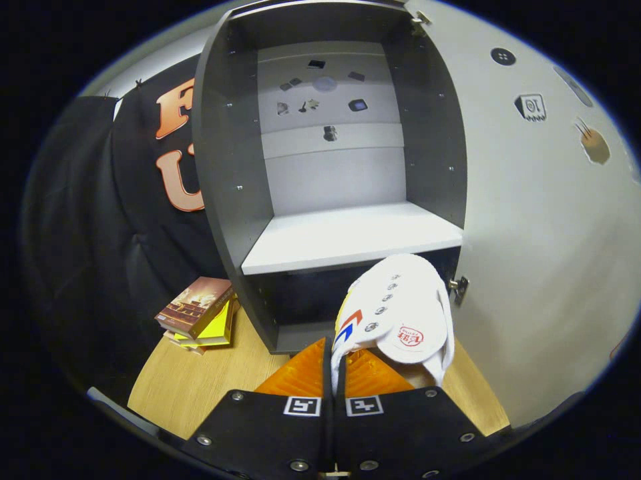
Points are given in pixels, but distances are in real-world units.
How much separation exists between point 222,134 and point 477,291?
0.472 m

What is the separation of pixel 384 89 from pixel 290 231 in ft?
1.465

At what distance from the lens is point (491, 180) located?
21.4 cm

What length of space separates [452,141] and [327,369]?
0.381m

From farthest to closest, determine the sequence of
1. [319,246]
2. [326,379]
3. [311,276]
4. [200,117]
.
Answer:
[311,276]
[319,246]
[200,117]
[326,379]

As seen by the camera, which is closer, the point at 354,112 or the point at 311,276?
the point at 354,112

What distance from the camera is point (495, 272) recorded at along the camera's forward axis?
229mm

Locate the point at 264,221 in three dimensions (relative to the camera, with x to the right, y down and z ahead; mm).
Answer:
(-115, -45, 435)

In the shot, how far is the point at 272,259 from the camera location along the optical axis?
0.311 m

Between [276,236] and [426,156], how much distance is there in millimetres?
342

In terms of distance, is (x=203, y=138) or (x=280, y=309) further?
(x=280, y=309)

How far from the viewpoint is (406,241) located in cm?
31.1

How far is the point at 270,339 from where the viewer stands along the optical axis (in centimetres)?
34.6

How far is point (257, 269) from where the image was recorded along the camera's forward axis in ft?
0.977

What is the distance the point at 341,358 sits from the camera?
107 millimetres

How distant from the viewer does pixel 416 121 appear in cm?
35.6

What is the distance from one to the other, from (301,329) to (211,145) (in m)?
0.399

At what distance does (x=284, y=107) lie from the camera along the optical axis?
412 millimetres

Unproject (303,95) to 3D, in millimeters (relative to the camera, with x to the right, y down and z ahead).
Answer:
(-47, -385, 400)

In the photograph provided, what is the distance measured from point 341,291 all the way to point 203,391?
0.473 metres

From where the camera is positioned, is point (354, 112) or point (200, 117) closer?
point (200, 117)

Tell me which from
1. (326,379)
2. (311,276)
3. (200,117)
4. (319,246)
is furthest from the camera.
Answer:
(311,276)

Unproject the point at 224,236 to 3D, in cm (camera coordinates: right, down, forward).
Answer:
(-12.1, -0.6, 25.6)
